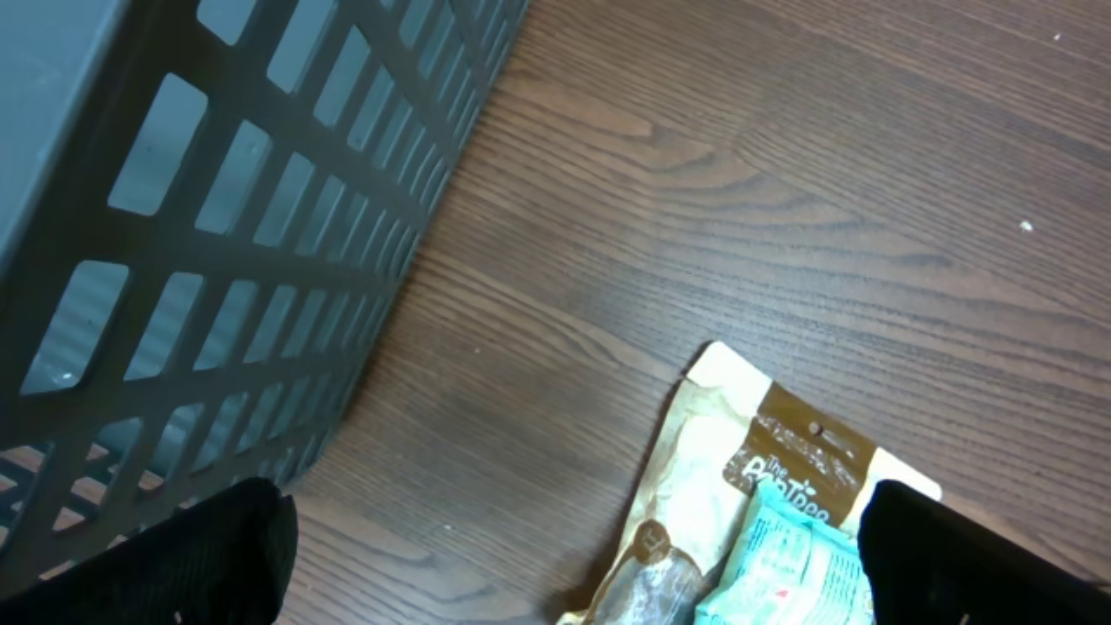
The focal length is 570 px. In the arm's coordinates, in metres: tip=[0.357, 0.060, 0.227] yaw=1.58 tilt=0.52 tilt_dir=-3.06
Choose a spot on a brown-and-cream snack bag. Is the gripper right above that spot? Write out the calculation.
Brown-and-cream snack bag: at (747, 434)
Spot straight below the gripper: (573, 397)
Error right in the picture ≈ 0.095 m
Error up in the picture ≈ -0.019 m
Picture right, in the arm's axes = (cos(yaw), sin(yaw)) = (cos(1.58), sin(1.58)) = (-0.009, 1.000)
Picture up, in the arm's axes = (-sin(yaw), cos(yaw)) = (-1.000, -0.009)
Move = error right * picture right + error up * picture up = 0.095 * (-0.009, 1.000) + (-0.019) * (-1.000, -0.009) = (0.018, 0.095) m
New position = tip + move = (0.357, 0.060) + (0.018, 0.095) = (0.375, 0.155) m
Distance to move = sqrt(0.018^2 + 0.095^2) = 0.097 m
Lined up (within 0.02 m)? 0.097 >= 0.02, so no
